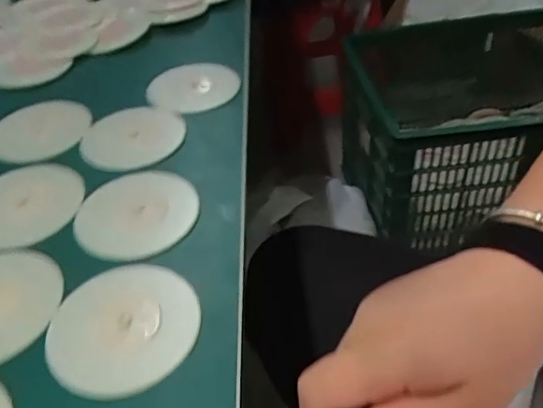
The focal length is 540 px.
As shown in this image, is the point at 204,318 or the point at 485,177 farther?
the point at 485,177

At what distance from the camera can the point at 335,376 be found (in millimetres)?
243

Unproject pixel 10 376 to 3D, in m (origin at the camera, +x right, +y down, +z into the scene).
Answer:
(-0.142, 0.094, 0.292)

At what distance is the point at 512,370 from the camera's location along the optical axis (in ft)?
0.779

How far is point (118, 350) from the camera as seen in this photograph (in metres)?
0.300

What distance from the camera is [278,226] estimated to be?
1120mm

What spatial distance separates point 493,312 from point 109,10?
0.572 metres

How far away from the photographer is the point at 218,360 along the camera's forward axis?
0.300m

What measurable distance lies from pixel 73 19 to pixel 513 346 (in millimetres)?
603

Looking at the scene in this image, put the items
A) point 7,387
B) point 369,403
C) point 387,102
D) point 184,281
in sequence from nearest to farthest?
point 369,403 → point 7,387 → point 184,281 → point 387,102

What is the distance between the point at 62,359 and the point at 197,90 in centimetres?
29.9

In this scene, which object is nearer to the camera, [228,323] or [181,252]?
[228,323]

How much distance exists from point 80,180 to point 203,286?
146 mm

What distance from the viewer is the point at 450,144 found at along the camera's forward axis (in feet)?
3.246

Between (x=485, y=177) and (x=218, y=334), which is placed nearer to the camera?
(x=218, y=334)

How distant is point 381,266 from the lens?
586mm

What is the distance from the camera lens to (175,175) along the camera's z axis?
410mm

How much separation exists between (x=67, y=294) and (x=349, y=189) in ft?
3.351

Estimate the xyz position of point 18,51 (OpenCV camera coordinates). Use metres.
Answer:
(-0.267, -0.160, 0.565)

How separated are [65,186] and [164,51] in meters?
0.235

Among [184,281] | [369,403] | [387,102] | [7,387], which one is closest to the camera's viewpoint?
[369,403]

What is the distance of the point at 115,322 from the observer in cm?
31.1

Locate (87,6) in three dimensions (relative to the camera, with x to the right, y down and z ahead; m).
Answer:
(-0.222, -0.238, 0.647)
